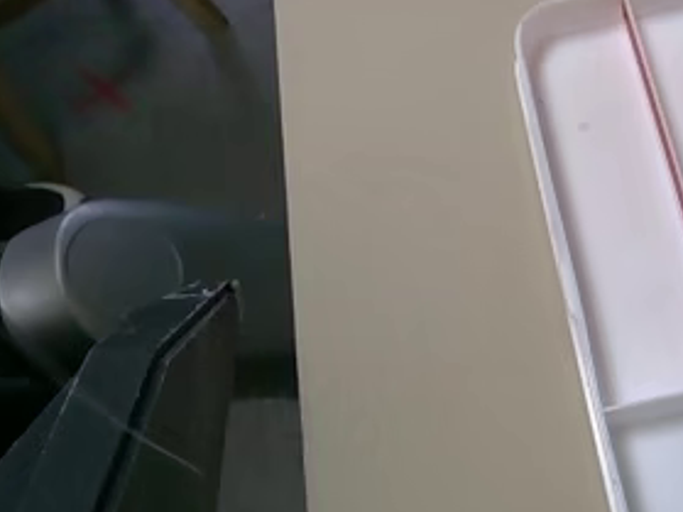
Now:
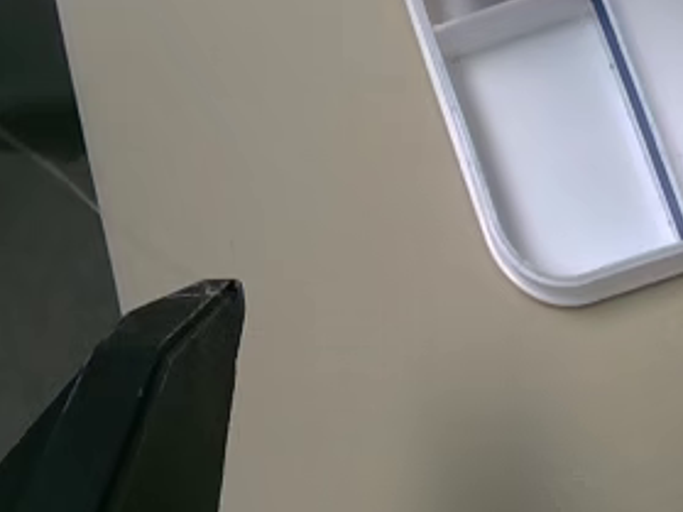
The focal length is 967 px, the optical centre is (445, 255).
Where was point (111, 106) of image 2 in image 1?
[330, 428]
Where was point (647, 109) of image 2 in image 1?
out of view
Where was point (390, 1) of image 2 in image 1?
[567, 371]
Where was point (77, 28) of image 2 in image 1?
[311, 358]
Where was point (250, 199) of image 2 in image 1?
out of view
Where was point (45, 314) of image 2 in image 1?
hidden
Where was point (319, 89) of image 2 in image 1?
[502, 438]
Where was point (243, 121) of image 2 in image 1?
[437, 456]
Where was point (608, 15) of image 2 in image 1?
out of view
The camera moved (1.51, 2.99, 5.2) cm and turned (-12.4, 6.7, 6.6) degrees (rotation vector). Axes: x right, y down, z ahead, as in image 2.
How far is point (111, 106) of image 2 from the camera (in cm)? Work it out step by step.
In image 1: (330, 428)
Lens distortion: small
Corrected for the turn = (330, 428) rotated by (12.4, -6.7, -6.6) degrees = (225, 237)
Shift in y = 237 - 106 = 131 px
Pixels from centre = 237 - 255 = -18 px
Depth = (focal length * move down - pixels from centre * move ahead) / shift = (967 * 2.99 - (-18) * 5.2) / 131 = (2891.33 - (-93.6)) / 131 = 2984.93 / 131 = 22.8 cm
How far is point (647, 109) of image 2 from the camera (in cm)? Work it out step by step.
In image 1: out of view, so can't triangulate
Depth ~ 20.0 cm
